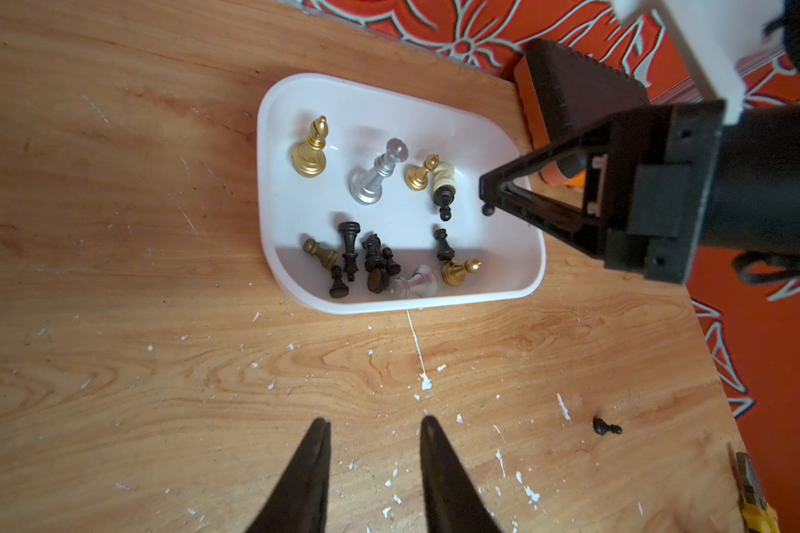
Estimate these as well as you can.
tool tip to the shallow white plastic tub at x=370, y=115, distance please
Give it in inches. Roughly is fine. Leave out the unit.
9

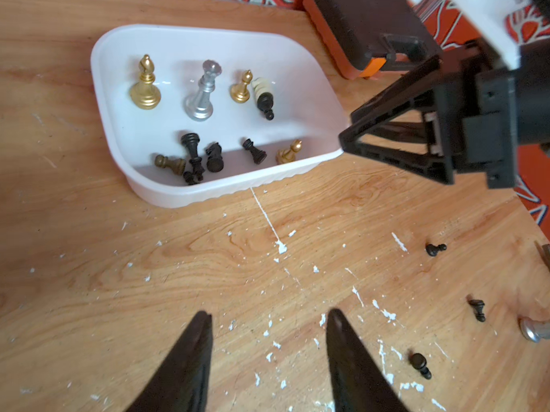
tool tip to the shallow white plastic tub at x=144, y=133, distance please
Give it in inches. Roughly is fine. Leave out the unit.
9

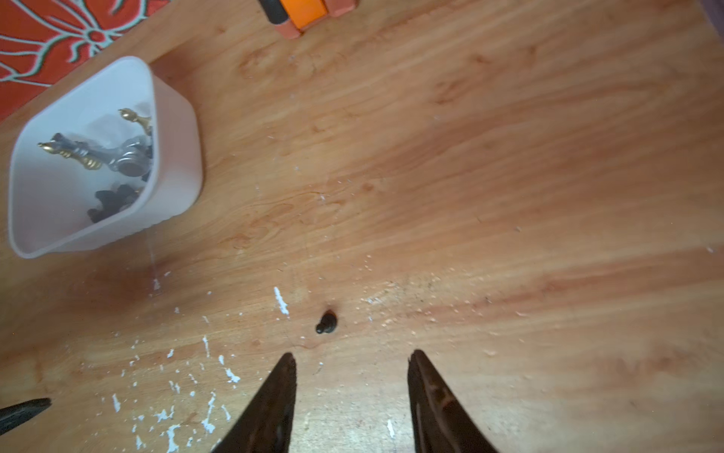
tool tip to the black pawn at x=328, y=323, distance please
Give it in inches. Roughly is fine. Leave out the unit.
5

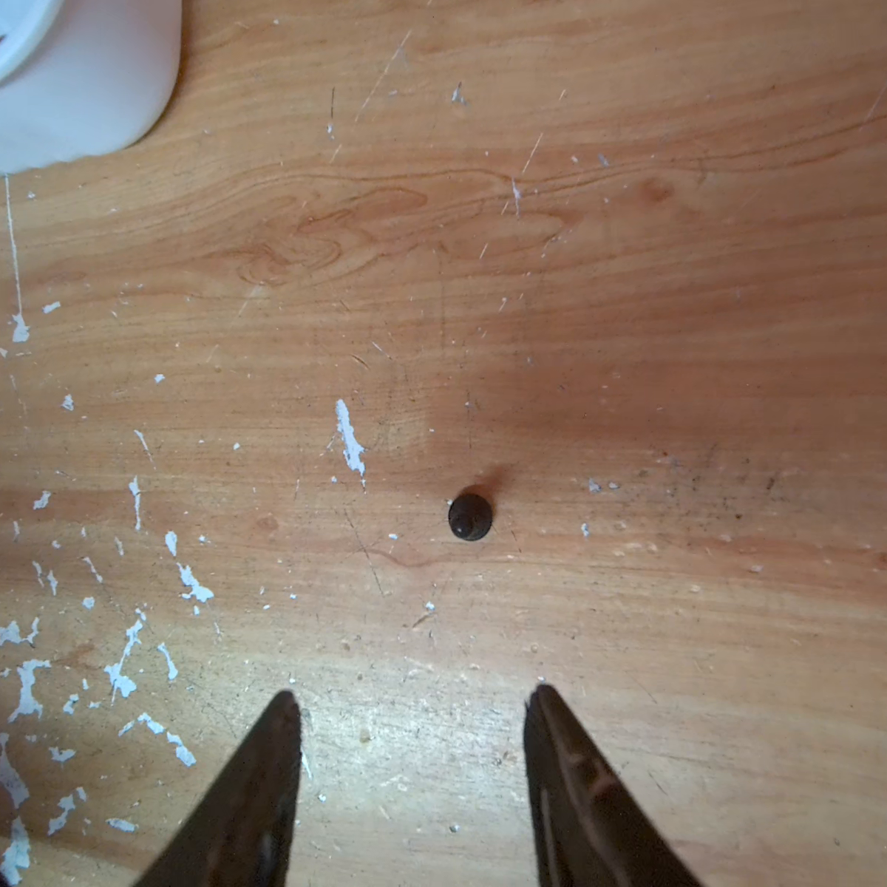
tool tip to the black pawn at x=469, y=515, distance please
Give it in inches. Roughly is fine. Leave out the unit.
3

